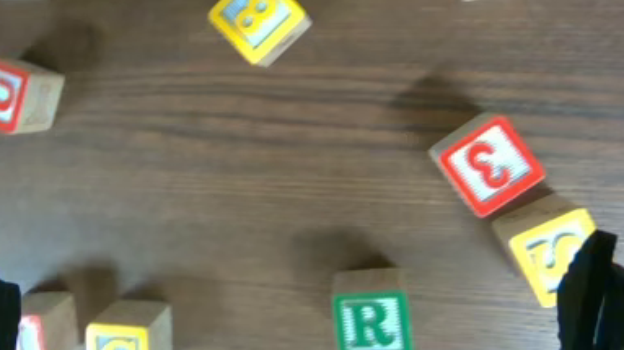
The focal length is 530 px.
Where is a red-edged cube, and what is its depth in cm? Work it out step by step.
Pixel: (491, 168)
Edges: (454, 186), (520, 139)
Span in pixels = √((520 - 454)² + (186 - 139)²) = 81 px
Real span ≈ 3.1 cm
Distance = focal length · real span / span in pixels = 530 · 3.1 / 81 = 20.3 cm
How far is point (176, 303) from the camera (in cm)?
26.5
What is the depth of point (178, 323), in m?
0.265
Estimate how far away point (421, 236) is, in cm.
24.2
